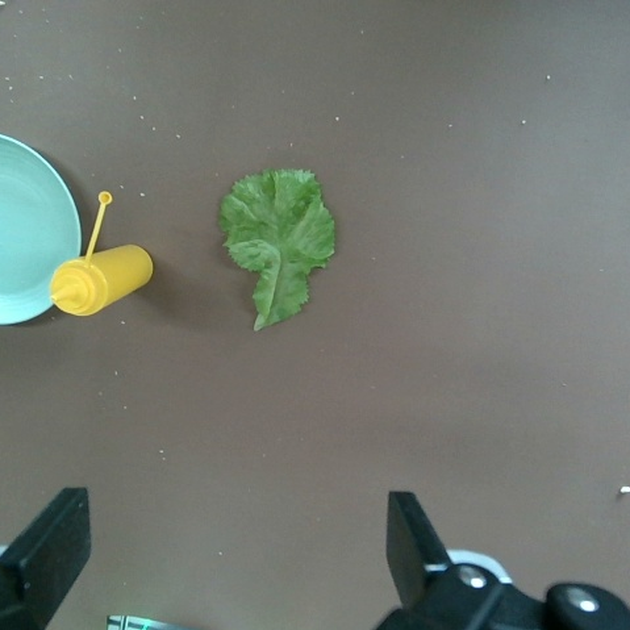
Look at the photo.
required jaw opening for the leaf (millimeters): 109
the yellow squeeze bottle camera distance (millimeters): 403
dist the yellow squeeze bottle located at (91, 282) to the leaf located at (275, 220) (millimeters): 204
